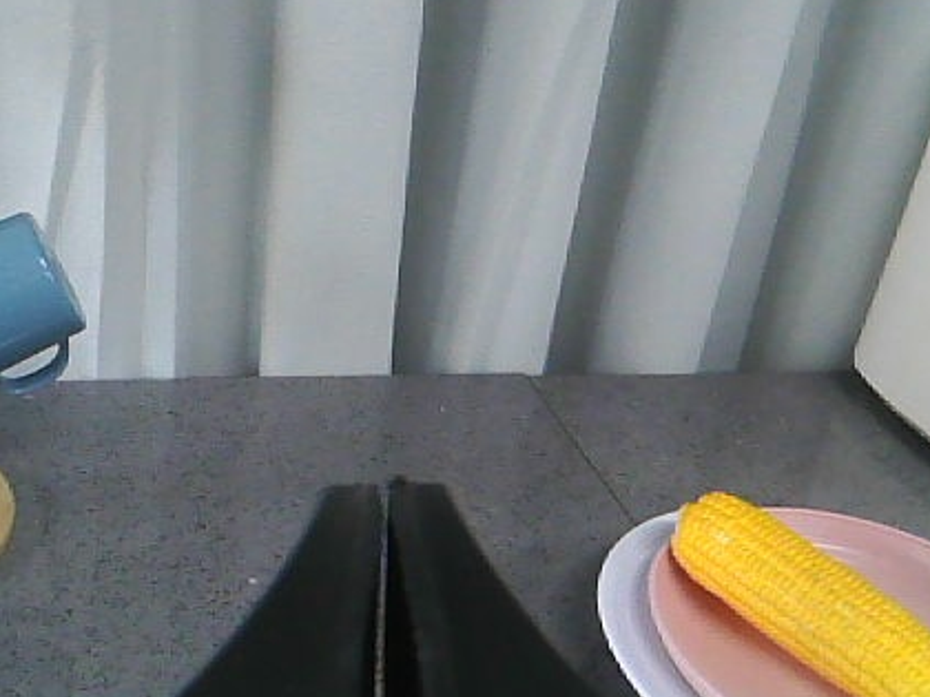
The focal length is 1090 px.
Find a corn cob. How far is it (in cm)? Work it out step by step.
Pixel: (840, 629)
Edges: (832, 683), (894, 600)
Apparent span = sqrt((894 - 832)^2 + (683 - 600)^2) = 104 px
Actual span ≈ 4.9 cm
Depth = focal length * actual span / apparent span = 1090 * 4.9 / 104 = 51.4 cm
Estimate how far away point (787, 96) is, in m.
0.79
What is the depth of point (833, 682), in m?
0.52
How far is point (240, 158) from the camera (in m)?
0.70
